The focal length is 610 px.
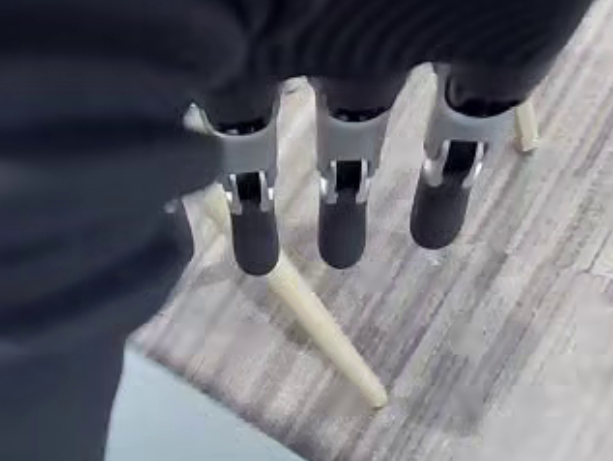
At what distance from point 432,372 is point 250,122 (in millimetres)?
500

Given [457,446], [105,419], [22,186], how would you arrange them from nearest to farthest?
[22,186]
[105,419]
[457,446]

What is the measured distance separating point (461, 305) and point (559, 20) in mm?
553

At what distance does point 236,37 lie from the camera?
0.221 feet

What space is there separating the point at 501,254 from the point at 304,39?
0.588 metres

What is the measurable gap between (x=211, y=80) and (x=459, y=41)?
0.135 feet

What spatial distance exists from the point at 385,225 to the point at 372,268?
5.5 centimetres

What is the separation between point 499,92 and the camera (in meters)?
0.120

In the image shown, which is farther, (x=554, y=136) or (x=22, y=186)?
(x=554, y=136)

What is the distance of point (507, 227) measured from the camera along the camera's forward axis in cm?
65.4

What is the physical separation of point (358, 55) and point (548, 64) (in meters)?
0.036

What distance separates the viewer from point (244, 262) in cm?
18.7

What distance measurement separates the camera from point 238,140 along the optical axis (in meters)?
0.143

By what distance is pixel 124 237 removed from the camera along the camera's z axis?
63 millimetres

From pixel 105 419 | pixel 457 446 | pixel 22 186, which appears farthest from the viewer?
pixel 457 446

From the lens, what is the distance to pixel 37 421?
0.204ft

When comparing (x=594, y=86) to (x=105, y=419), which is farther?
(x=594, y=86)

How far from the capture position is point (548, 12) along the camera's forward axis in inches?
3.54

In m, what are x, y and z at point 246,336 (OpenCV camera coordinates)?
(-0.070, 0.122, 0.706)

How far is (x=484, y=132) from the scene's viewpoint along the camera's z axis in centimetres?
14.5

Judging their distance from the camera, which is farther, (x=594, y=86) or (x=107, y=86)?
(x=594, y=86)

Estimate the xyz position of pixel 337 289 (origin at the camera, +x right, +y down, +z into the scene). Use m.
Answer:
(0.035, 0.066, 0.694)

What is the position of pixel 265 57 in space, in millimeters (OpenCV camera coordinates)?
(-6, -23, 88)
